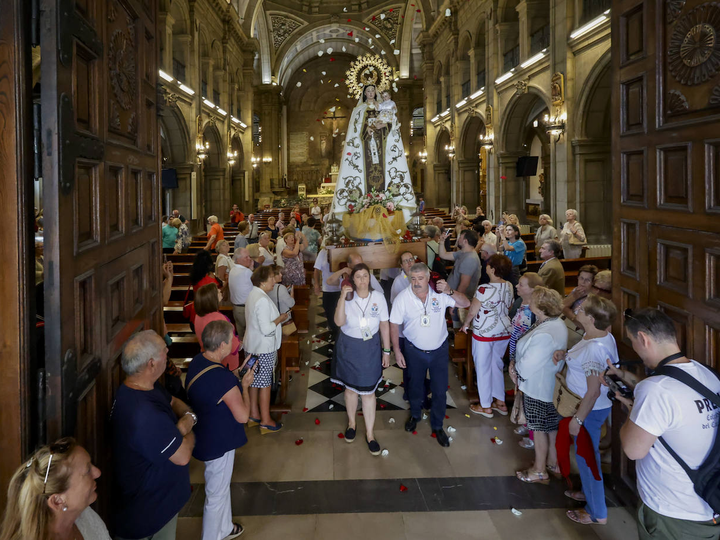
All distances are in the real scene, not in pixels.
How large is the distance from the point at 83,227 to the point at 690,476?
2.77m

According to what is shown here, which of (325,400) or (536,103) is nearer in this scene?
(325,400)

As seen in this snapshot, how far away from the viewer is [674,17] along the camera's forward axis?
2.53 meters

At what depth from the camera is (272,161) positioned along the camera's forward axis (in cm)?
2987

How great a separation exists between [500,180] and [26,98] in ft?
48.8

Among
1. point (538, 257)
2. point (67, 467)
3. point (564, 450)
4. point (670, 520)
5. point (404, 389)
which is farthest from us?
point (538, 257)

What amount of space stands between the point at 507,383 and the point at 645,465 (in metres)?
3.43

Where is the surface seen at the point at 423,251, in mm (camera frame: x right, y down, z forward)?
(728, -213, 5413)

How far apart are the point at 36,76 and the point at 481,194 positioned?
16.5m

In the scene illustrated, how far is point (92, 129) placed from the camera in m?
2.13

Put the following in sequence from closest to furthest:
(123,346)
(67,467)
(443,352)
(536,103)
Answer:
(67,467)
(123,346)
(443,352)
(536,103)

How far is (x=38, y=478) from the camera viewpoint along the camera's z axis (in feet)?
5.03

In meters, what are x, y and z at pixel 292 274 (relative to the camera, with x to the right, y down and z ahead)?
(-0.97, 0.06, 6.86)

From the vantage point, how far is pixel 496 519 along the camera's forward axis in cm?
311

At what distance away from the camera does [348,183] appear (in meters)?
5.94

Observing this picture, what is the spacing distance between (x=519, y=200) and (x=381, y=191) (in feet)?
35.8

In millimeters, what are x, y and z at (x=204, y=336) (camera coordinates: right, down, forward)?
(-896, 386, 2759)

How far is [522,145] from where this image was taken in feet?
50.0

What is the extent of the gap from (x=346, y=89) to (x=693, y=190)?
33.3 metres

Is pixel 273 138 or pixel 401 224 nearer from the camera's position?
pixel 401 224

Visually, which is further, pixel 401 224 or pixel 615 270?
pixel 401 224

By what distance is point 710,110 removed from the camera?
7.59 ft

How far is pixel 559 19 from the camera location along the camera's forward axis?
1109 centimetres
